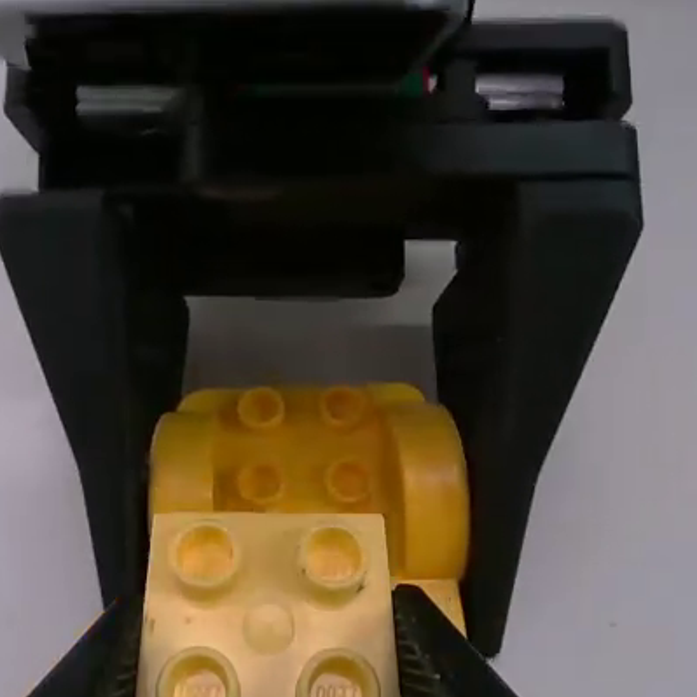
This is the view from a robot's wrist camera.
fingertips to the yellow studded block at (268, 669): 0.01 metres
